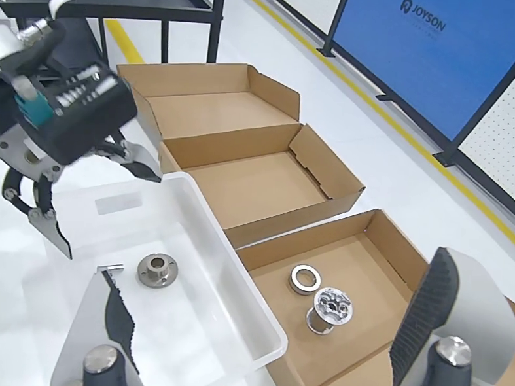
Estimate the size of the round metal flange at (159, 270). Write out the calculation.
True size: about 5.2 cm
Edge pixels: (137, 270), (177, 270)
Apparent size = 177 - 137 = 40 px
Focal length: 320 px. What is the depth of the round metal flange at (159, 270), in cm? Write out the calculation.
Depth = focal length * true size / apparent size = 320 * 5.2 / 40 = 41.6 cm
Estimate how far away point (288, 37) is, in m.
2.307
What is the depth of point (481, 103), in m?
1.630
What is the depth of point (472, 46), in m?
1.594
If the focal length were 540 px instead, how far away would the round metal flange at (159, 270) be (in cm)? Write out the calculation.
Depth = focal length * true size / apparent size = 540 * 5.2 / 40 = 70.2 cm
